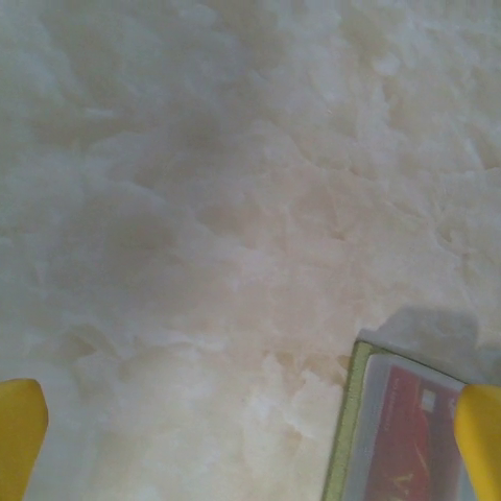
Q1. How far left/right must the TCP travel to sit in line with the red credit card located at (416, 463) (centimetres)?
A1. 8.6cm to the right

Q2. How far must the end effector move forward until its tips are level with the red credit card located at (416, 463) (centimetres)?
A2. Approx. 7.2cm

